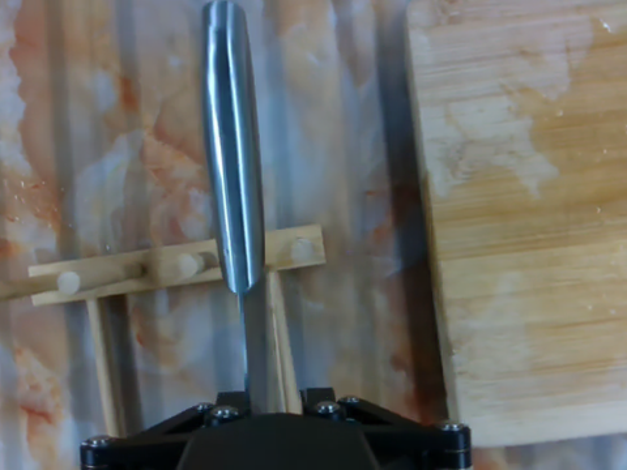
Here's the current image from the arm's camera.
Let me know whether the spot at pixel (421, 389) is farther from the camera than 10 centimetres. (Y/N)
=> Y.
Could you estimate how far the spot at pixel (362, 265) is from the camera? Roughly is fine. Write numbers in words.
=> Thirty-three centimetres.
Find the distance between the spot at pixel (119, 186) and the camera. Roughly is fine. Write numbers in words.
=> Thirty-two centimetres.
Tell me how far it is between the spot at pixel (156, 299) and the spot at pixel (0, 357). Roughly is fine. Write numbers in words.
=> Nine centimetres.
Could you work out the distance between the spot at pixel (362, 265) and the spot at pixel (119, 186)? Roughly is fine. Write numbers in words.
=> Fourteen centimetres.
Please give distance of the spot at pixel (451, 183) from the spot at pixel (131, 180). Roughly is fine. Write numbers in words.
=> Seventeen centimetres.
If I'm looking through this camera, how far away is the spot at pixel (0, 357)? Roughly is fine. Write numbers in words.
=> Thirty-two centimetres.
